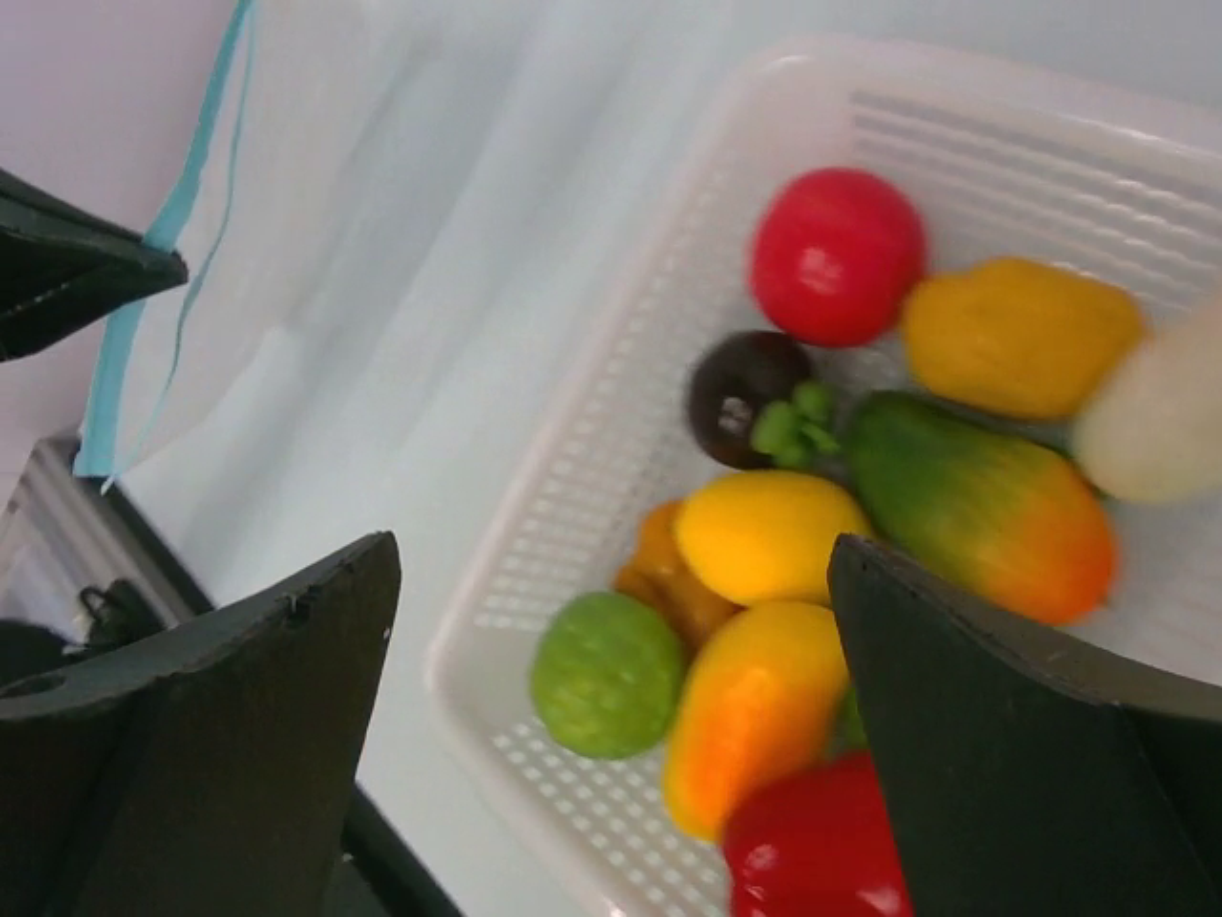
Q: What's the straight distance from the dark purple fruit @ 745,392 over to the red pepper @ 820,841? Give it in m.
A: Approximately 0.180 metres.
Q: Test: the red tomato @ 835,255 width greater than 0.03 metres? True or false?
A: True.
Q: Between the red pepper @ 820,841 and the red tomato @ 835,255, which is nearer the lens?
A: The red pepper.
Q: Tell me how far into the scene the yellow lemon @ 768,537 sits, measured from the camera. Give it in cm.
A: Approximately 31.6 centimetres.
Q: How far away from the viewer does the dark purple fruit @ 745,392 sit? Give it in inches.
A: Approximately 13.2 inches.
